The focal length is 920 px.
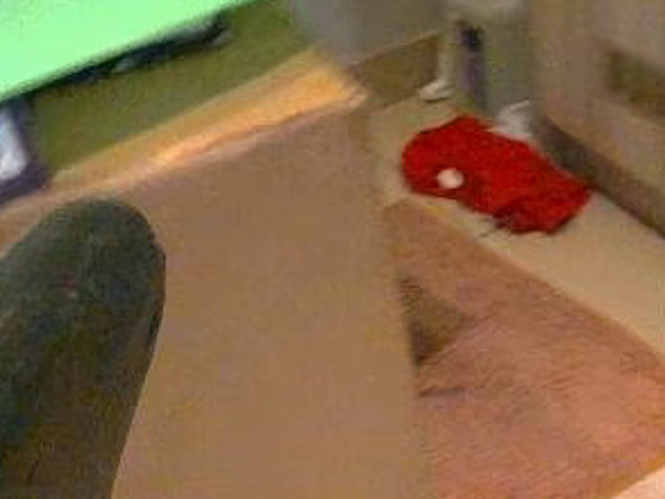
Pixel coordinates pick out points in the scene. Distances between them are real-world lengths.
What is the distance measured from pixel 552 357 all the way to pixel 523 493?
162mm

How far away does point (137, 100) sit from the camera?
474mm

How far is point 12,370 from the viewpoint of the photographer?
2.74 inches

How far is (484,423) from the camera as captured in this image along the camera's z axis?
89.9 centimetres

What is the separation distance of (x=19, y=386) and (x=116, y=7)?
41.9cm

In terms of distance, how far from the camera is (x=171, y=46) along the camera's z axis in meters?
0.499

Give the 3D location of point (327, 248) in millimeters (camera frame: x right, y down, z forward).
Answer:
(-2, 0, 480)

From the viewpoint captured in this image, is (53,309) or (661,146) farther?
(661,146)

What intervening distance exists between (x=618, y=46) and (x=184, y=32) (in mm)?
605

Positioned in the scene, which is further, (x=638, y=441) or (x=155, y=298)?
(x=638, y=441)

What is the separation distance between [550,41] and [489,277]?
0.950 feet

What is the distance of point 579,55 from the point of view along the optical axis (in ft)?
3.346

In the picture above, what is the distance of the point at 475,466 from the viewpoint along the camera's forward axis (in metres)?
0.868

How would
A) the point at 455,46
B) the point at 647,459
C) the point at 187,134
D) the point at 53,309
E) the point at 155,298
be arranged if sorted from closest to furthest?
1. the point at 53,309
2. the point at 155,298
3. the point at 187,134
4. the point at 647,459
5. the point at 455,46

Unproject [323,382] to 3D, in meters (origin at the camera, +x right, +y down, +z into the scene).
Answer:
(-0.005, 0.076, 0.529)

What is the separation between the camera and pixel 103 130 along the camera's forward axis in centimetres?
45.2

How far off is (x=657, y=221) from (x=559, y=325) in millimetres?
189

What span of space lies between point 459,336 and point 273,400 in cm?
49.6

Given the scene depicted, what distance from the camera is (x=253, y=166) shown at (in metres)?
0.441

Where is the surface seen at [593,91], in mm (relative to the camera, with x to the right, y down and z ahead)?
(299, -180, 1023)

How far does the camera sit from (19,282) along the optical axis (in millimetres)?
79

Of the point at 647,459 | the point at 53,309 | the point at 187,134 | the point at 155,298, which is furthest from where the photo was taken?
the point at 647,459
